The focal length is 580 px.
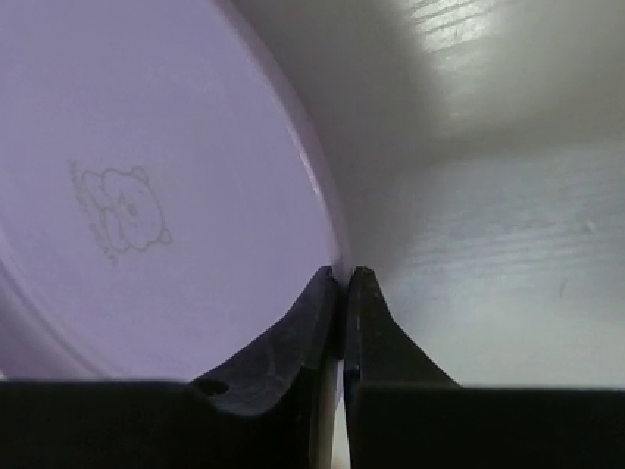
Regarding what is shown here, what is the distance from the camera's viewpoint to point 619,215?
0.14m

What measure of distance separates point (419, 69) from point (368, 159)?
0.03 metres

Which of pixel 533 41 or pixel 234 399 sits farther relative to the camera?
pixel 533 41

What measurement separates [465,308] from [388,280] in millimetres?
26

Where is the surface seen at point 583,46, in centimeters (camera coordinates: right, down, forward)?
(6.4, -4.5, 12.9)

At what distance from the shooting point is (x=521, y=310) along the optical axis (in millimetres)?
173

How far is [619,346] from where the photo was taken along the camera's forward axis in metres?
0.16

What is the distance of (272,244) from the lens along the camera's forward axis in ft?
0.59

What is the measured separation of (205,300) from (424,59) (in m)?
0.11

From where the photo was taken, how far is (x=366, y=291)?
11.9cm

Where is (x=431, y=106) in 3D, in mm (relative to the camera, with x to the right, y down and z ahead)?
(32, -35, 153)

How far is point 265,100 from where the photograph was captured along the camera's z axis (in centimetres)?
15.8

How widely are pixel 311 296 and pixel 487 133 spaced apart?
0.07 meters

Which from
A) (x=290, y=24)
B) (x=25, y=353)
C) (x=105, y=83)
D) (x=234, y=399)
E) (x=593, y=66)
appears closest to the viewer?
(x=234, y=399)

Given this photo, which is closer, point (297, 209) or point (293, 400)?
point (293, 400)

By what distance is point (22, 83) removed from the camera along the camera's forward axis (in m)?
0.20

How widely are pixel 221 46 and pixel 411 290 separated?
94 millimetres

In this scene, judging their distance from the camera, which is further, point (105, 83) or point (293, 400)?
point (105, 83)

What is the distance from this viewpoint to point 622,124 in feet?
0.44

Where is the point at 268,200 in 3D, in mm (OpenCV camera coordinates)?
(-13, -10, 173)

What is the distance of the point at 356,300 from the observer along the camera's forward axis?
11.4cm

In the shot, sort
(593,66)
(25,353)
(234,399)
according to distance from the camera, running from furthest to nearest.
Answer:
(25,353) → (593,66) → (234,399)

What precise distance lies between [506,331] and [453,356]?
22 mm
